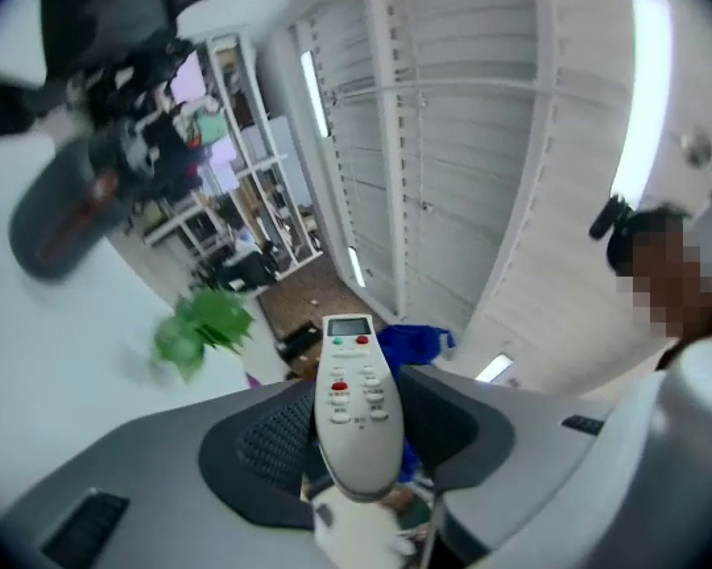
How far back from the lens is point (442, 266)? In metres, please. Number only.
2.665

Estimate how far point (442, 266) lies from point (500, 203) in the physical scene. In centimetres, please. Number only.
125.7

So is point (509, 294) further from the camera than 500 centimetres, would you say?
No

